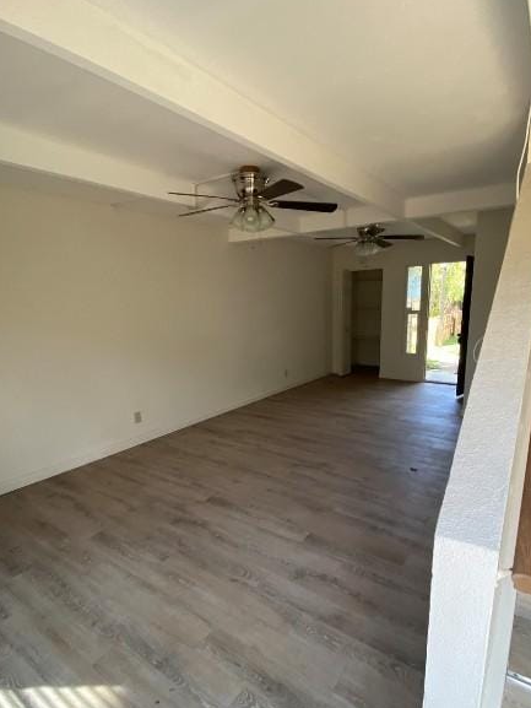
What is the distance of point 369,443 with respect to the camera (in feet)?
13.9

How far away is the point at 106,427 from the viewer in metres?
4.13

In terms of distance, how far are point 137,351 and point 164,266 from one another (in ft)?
3.38

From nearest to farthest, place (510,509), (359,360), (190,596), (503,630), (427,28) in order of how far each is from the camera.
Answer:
(510,509) → (503,630) → (427,28) → (190,596) → (359,360)

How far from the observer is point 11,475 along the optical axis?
3.45 meters

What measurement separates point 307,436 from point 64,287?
2976 millimetres

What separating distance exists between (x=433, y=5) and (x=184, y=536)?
9.99ft

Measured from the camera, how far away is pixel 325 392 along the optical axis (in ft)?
21.6

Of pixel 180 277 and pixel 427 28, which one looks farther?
pixel 180 277

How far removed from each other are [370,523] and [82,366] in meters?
3.08

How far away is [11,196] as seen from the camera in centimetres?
339

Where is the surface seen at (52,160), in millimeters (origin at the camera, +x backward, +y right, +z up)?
(-2757, -1420, 1283)

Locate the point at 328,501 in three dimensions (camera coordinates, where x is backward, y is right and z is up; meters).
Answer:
(-3.01, 0.51, -1.21)

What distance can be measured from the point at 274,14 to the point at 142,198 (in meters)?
2.21

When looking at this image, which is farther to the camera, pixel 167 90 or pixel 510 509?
pixel 167 90

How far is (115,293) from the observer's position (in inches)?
163

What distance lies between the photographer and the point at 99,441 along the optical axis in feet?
13.4

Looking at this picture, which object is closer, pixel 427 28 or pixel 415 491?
pixel 427 28

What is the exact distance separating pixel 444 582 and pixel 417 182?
11.7ft

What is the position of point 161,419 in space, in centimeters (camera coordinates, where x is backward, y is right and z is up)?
(-471, -126, -82)

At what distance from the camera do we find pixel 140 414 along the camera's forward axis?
4471mm

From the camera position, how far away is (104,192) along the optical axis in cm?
357

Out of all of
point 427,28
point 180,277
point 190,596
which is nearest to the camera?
point 427,28
